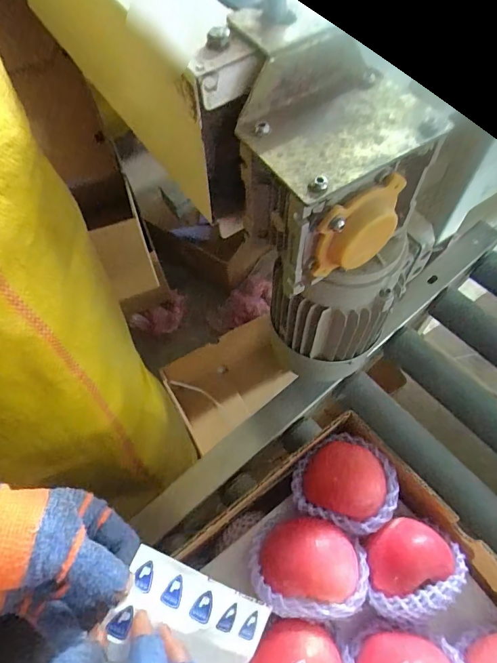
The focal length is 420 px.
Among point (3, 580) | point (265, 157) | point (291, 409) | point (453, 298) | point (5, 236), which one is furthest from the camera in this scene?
point (453, 298)

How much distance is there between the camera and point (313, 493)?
40.1 centimetres

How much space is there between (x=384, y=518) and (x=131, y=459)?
31.0 cm

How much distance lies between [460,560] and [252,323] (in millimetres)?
717

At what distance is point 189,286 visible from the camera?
1233 millimetres

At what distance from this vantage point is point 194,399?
110.8 centimetres

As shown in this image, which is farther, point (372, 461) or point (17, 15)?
point (17, 15)

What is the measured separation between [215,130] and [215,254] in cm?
95.2

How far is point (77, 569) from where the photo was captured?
0.721 ft

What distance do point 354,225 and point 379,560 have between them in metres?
0.299

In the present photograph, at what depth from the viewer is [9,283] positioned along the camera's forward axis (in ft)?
1.040

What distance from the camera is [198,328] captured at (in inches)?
47.14

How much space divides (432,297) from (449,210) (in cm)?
14.1

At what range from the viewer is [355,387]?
0.618 m

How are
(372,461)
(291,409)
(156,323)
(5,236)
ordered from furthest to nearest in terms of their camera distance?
(156,323)
(291,409)
(372,461)
(5,236)

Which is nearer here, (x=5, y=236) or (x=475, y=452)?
(x=5, y=236)

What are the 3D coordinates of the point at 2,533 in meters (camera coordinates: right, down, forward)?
(-0.126, 0.103, 0.213)

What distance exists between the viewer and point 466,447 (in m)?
0.657

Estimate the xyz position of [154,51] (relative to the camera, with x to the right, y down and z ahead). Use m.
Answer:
(-0.107, -0.316, 0.472)

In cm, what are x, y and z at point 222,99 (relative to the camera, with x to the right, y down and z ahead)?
(-1.7, -14.8, 26.7)

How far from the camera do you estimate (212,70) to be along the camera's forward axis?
255 mm

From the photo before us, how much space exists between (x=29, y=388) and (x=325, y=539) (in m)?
0.304

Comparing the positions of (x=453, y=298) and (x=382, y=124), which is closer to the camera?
(x=382, y=124)
